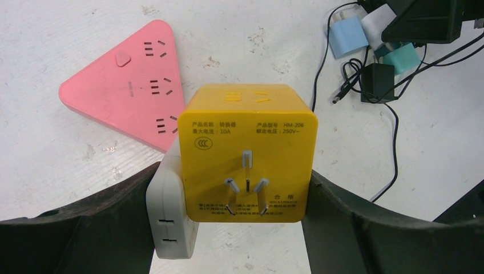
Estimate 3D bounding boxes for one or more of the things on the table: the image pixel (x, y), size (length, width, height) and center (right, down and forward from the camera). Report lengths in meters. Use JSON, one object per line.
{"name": "black power adapter", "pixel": [377, 80], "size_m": [0.051, 0.041, 0.026], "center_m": [0.183, -0.070, 0.340]}

